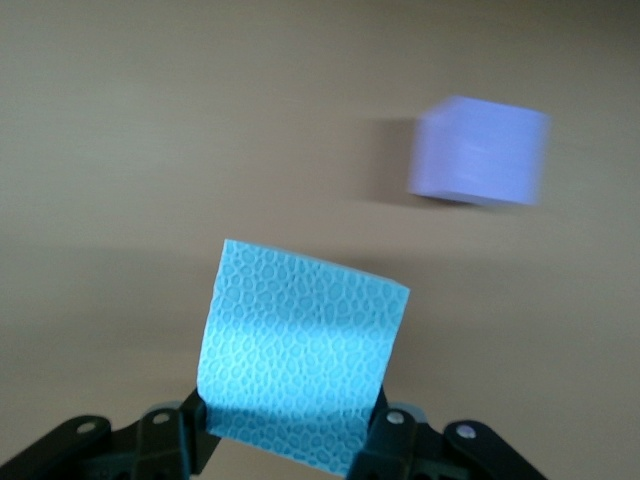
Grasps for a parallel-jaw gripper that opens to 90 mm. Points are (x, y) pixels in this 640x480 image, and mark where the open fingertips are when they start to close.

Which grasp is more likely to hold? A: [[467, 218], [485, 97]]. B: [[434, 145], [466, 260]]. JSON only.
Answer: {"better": "A", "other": "finger_hits_object"}

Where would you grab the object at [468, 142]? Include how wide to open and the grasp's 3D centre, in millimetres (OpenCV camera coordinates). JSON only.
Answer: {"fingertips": [[460, 96], [482, 218]], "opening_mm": 89, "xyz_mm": [108, -60, 280]}

